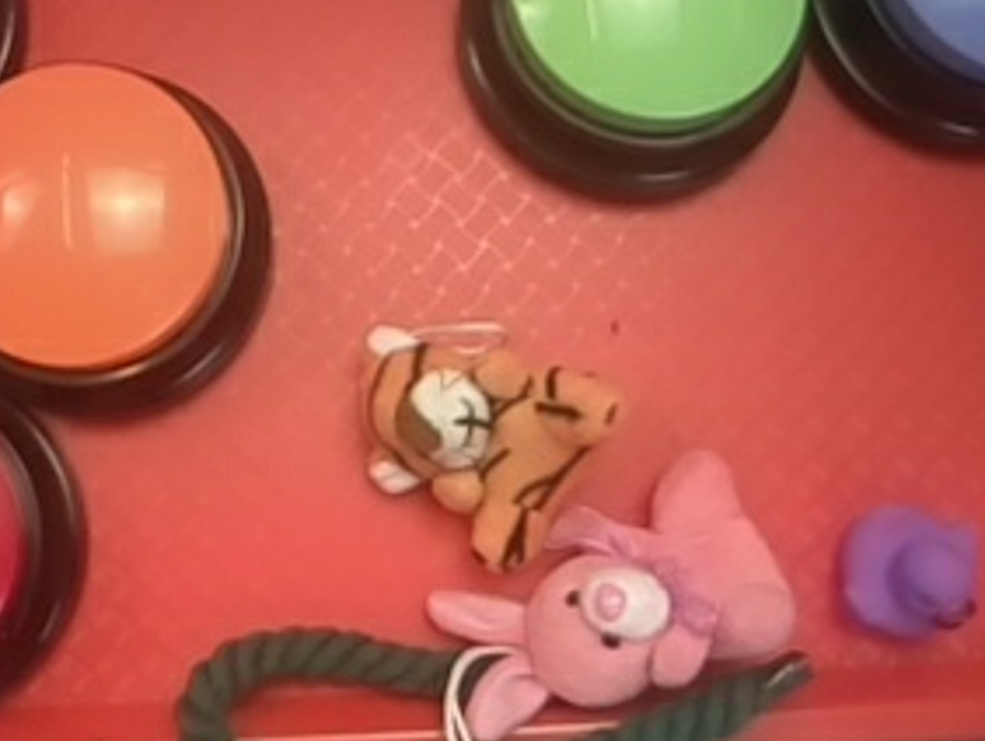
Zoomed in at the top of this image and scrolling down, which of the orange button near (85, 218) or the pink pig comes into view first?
the orange button
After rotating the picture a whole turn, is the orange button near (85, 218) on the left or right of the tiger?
left
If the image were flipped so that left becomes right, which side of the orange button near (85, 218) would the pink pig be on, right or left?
left
